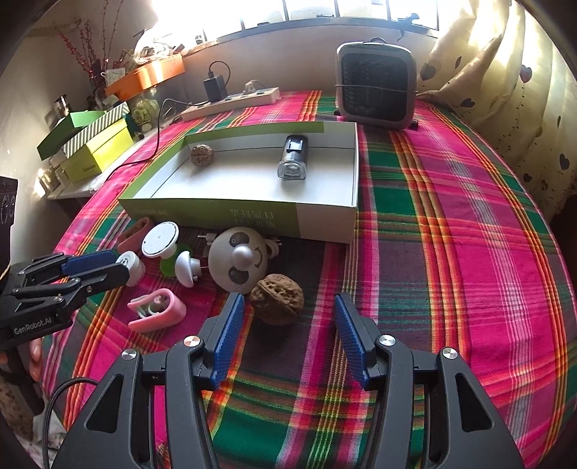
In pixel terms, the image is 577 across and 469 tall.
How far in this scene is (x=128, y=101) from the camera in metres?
0.47

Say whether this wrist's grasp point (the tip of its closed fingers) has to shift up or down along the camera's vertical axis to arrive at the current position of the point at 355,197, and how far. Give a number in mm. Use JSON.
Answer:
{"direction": "up", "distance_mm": 64}

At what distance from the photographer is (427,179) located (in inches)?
7.54

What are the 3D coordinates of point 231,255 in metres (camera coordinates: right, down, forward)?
(-0.035, 0.008, 0.138)

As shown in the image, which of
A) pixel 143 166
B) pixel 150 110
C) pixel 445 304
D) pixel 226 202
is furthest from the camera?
pixel 150 110

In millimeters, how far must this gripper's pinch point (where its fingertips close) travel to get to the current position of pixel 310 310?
14

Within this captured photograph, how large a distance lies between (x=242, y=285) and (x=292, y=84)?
0.62 m

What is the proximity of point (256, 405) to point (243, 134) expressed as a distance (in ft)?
0.92

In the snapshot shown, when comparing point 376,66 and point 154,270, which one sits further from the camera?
point 376,66

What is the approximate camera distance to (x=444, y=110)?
1.162ft

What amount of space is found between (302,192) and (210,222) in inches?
3.34

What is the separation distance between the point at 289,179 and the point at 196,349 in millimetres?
178

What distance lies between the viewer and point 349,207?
129 millimetres

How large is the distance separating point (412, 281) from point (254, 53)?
0.69 metres

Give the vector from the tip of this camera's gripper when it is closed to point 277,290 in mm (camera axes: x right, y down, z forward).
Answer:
(-6, -10, -12)

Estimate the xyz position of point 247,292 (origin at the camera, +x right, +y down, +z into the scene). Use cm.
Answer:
(-2.5, 3.3, 14.1)

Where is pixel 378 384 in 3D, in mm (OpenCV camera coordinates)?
(33, 51, 62)

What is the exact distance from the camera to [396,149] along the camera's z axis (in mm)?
237

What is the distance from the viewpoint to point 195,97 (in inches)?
23.79

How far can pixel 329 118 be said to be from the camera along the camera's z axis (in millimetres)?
316

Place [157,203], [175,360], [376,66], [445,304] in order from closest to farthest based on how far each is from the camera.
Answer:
[175,360]
[445,304]
[157,203]
[376,66]

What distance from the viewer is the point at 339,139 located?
233 millimetres

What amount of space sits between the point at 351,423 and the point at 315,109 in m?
0.44

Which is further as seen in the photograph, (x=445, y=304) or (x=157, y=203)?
(x=157, y=203)

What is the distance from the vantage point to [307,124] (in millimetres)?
231

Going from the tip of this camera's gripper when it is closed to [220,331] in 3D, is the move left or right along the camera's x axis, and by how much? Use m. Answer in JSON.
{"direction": "left", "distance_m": 0.029}

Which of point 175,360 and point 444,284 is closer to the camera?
point 175,360
